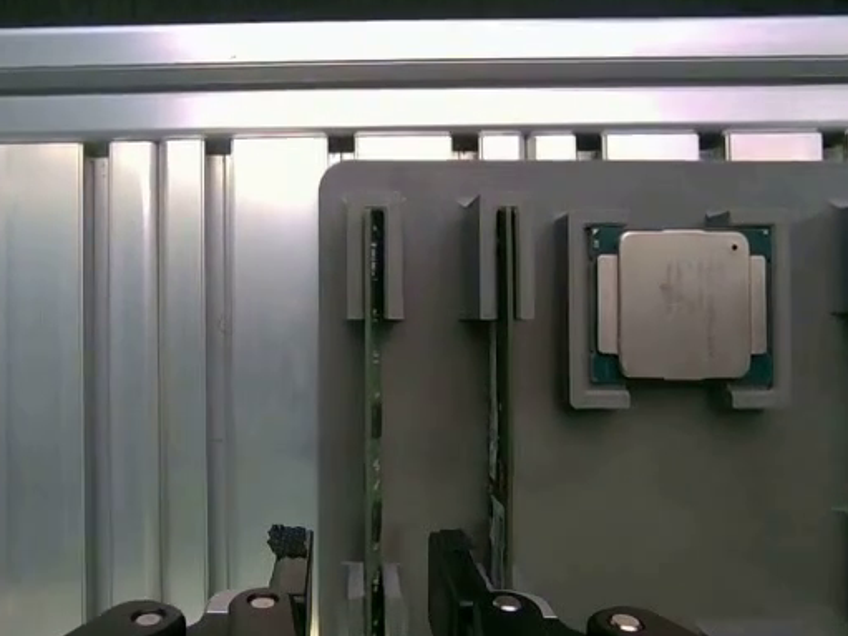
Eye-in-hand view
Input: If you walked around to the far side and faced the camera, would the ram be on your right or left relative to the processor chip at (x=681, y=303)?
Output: Right.
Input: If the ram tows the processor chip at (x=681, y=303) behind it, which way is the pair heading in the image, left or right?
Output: Left.
